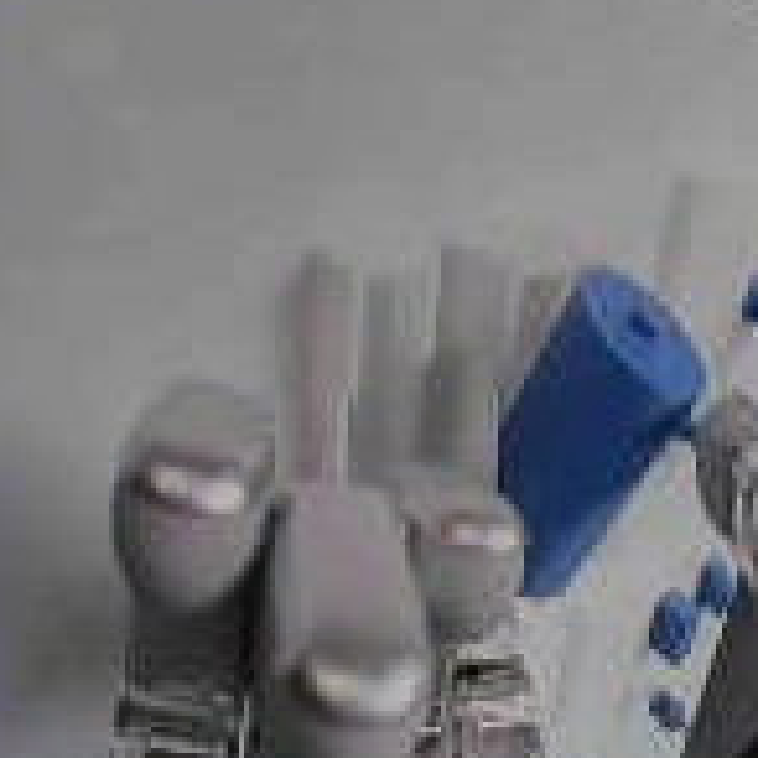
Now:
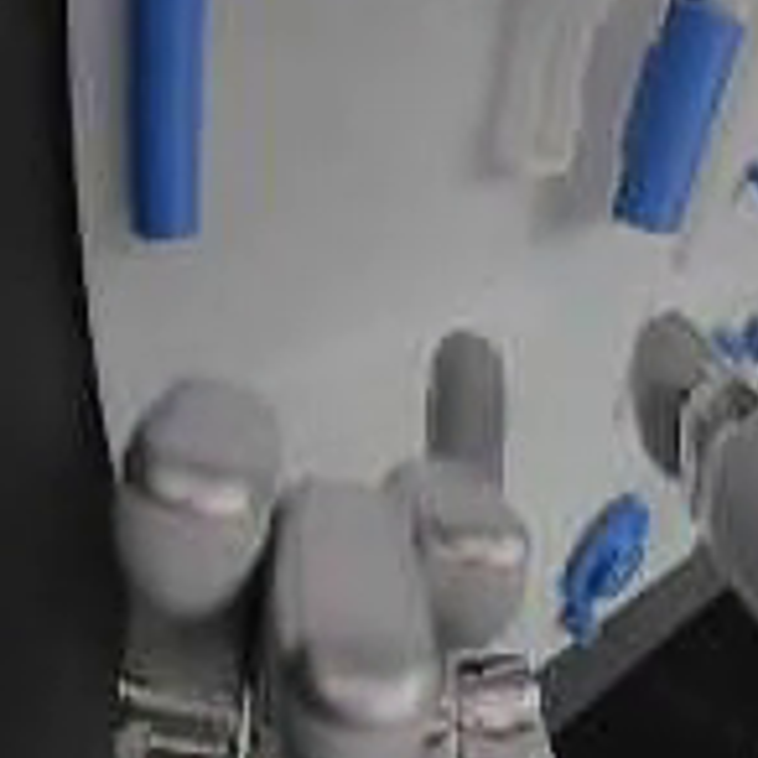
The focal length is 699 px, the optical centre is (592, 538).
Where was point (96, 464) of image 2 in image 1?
out of view
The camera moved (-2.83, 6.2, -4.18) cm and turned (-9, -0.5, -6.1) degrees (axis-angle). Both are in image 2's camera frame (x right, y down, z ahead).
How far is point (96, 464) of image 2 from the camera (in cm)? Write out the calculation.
Same point in image 1: out of view, so can't triangulate
Depth by eye ≈ 15.0 cm
